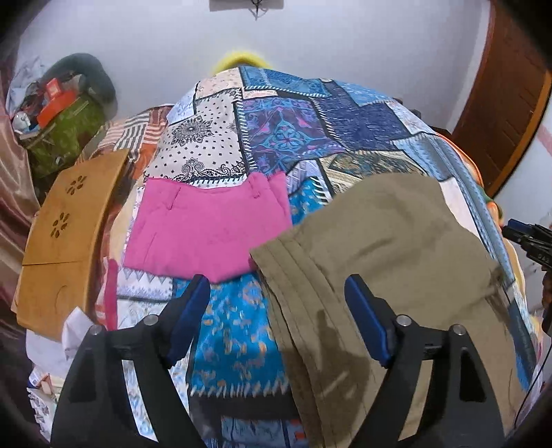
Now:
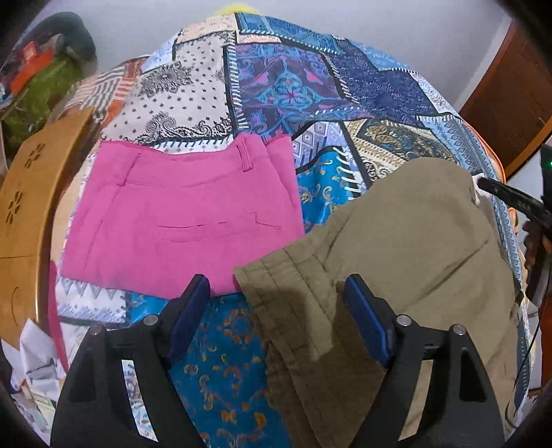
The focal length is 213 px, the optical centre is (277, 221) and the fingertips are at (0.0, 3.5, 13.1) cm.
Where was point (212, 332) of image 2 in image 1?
[234, 299]
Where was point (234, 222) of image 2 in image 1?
[248, 230]
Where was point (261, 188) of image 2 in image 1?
[266, 208]
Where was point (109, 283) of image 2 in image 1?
[162, 271]
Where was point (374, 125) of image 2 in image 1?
[342, 158]
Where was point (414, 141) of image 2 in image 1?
[374, 164]
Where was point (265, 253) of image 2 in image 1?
[266, 241]
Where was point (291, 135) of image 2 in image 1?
[285, 172]
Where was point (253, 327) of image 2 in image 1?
[263, 295]
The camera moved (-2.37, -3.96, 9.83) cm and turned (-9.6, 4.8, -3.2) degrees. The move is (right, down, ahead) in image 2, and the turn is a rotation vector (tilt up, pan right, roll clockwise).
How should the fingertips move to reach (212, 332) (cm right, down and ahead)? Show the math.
In image 1: (234, 299)
Lens distortion: too large to triangulate
Depth ≈ 14.7 cm
Right of the camera ≈ -5.2 cm
Down from the camera ≈ 8.9 cm
Offset = (right, down, depth) − fingertips = (-5.2, 8.9, 14.7) − (0.0, 3.5, 13.1) = (-5.2, 5.4, 1.6) cm
Would closing now pinch that exact spot? no
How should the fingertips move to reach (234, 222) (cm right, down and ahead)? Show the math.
In image 1: (248, 230)
Lens distortion: small
With the camera's turn undone = (248, 230) rotated by (9.6, -4.8, 3.2) degrees = (230, 192)
Disparity in y = 192 − 222 = -30 px
Pixels from centre = 192 − 221 = -29 px
Depth = (focal length × move down − pixels from centre × move ahead) / disparity = (213 × (-3.96) − (-29) × 9.83) / (-30) = (-843.48 − (-285.07)) / (-30) = -558.41 / (-30) = 18.6 cm
Right of the camera ≈ -3.9 cm
Down from the camera ≈ 0.0 cm
Offset = (right, down, depth) − fingertips = (-3.9, 0.0, 18.6) − (0.0, 3.5, 13.1) = (-3.9, -3.5, 5.5) cm
Would closing now pinch that exact spot? no
